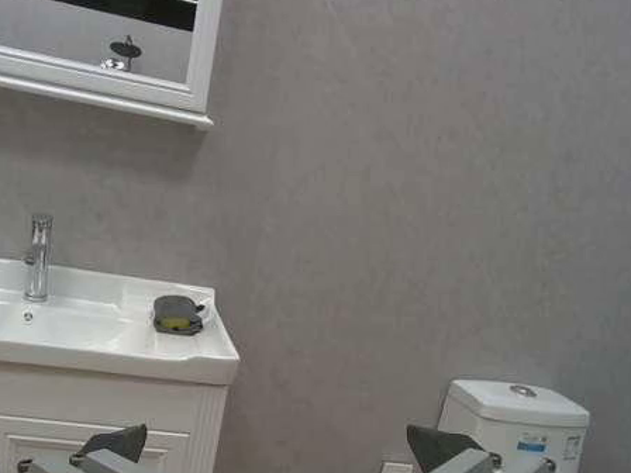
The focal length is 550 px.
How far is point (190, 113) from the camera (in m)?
1.156
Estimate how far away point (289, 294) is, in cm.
139.5
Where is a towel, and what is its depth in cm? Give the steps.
Location: (178, 314)
Edges: (154, 312), (200, 316)
Size in pixels = √((200 − 154)² + (316 − 312)²) = 46 px
True size ≈ 9.9 cm
Distance = focal length × true size ÷ size in pixels = 550 × 9.9 ÷ 46 = 118.4 cm
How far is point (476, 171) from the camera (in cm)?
138.4
